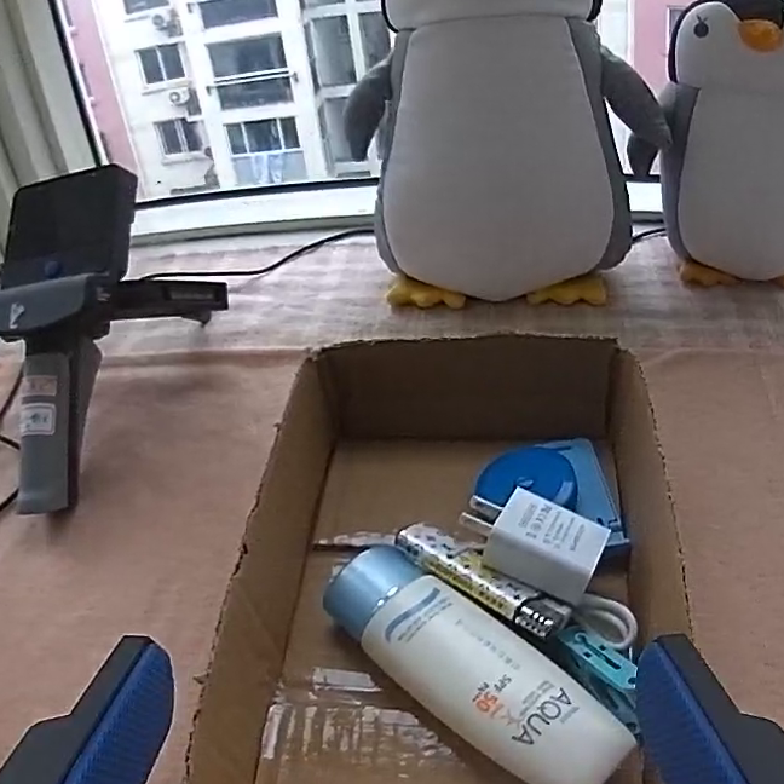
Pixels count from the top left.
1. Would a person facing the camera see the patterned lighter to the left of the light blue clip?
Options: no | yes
no
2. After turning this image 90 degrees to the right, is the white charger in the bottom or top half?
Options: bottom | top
bottom
